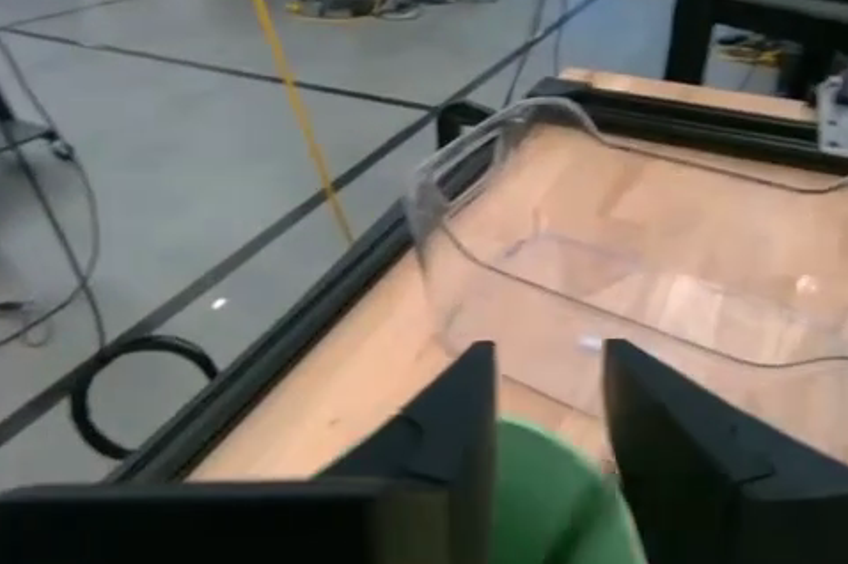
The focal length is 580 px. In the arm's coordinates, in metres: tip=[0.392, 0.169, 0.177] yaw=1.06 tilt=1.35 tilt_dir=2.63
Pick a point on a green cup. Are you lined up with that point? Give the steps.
Green cup: pixel (540, 493)
Spot straight below the gripper: below the image
Gap right in the image ≈ 0.003 m
Gap up in the image ≈ 0.019 m
Image right, in the arm's axes = (cos(yaw), sin(yaw)) = (cos(1.06), sin(1.06)) = (0.489, 0.872)
Image up, in the arm's axes = (-sin(yaw), cos(yaw)) = (-0.872, 0.489)
Move = gap right · image right + gap up · image up = 0.003 · (0.489, 0.872) + 0.019 · (-0.872, 0.489) = (-0.015, 0.012) m
Goal = tip + move = (0.392, 0.169) + (-0.015, 0.012) = (0.377, 0.181) m
Distance to move = √((-0.015)² + 0.012²) = 0.019 m
Lined up (within 0.02 m)? 0.019 < 0.02, so yes
